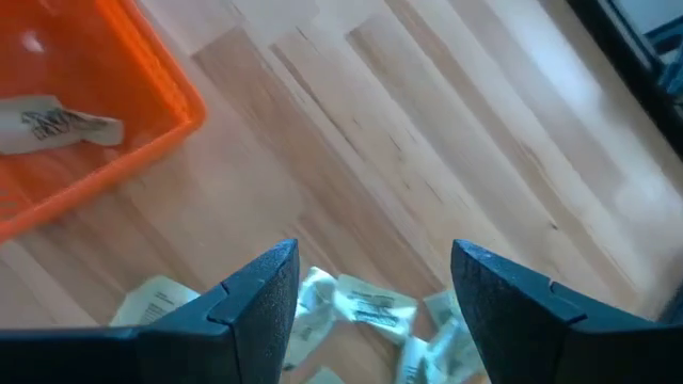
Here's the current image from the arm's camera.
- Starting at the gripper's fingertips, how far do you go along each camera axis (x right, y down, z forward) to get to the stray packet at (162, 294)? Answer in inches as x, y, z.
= (-4.5, 1.5, 3.3)
